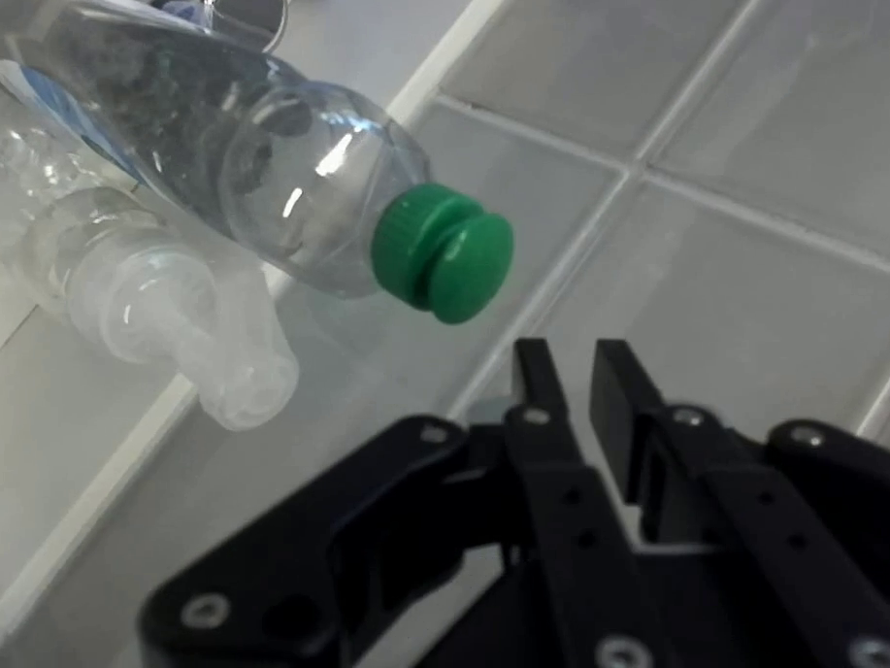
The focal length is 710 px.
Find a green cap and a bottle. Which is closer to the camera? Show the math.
Green cap: pixel (441, 249), depth ≈ 16.3 cm
Bottle: pixel (109, 271), depth ≈ 21.4 cm
Compare the depths: 16.3 < 21.4
Closer to the camera: green cap
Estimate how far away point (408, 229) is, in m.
0.163
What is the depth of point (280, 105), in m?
0.176
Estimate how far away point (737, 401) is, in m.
0.207
